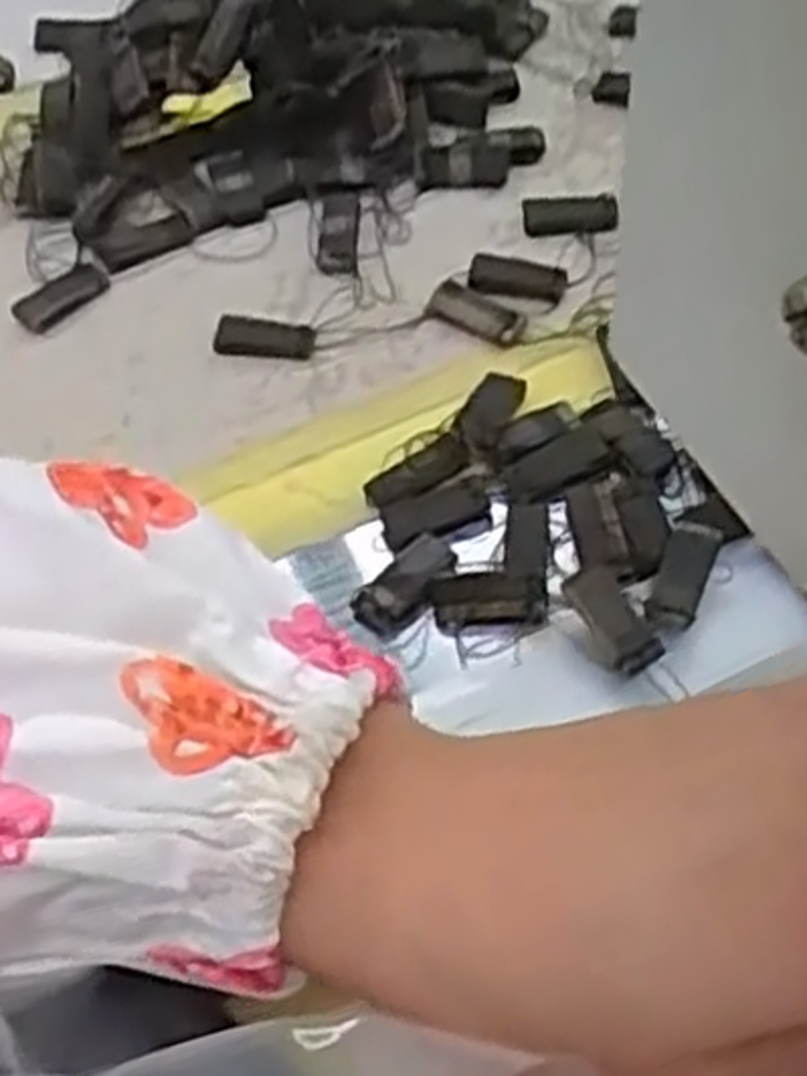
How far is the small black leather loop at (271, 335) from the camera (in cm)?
32.5
